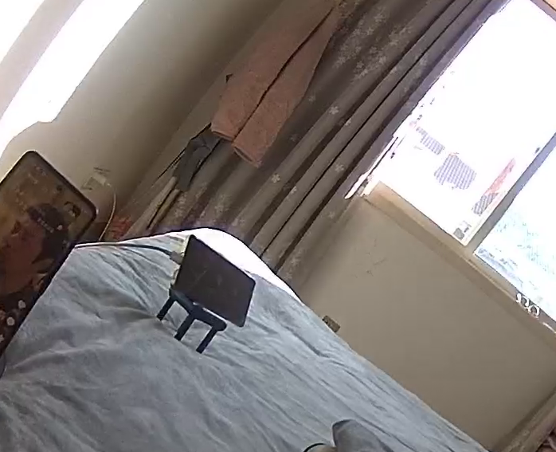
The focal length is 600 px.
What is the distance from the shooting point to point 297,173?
8.043ft

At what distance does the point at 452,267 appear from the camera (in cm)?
251.4

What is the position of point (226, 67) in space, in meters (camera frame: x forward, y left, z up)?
(2.560, 0.241, 0.700)

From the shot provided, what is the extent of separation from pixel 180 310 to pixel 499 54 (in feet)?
7.423

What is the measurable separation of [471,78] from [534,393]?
1.475 m

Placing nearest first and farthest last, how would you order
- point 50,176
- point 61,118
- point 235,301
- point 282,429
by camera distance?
1. point 50,176
2. point 282,429
3. point 235,301
4. point 61,118

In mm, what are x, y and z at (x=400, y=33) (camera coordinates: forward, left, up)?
(2394, -473, 828)

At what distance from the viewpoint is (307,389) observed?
916mm

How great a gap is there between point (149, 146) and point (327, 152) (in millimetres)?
736

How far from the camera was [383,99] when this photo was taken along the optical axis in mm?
2404

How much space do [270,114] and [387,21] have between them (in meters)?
0.671

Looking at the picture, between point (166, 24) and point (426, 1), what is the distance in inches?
45.48

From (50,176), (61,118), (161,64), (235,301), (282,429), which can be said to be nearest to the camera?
(50,176)

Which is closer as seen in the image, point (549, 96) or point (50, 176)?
point (50, 176)

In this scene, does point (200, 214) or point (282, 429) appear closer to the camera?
point (282, 429)

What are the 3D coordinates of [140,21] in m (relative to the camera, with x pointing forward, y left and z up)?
(1.704, 0.428, 0.625)

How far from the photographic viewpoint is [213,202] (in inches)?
98.24

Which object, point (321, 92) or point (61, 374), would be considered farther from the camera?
point (321, 92)

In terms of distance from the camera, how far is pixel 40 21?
4.151ft

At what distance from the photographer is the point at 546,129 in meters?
2.588

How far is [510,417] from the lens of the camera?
2.421 meters

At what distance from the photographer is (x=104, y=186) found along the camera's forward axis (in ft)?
7.506

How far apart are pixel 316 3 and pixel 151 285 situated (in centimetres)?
177.6
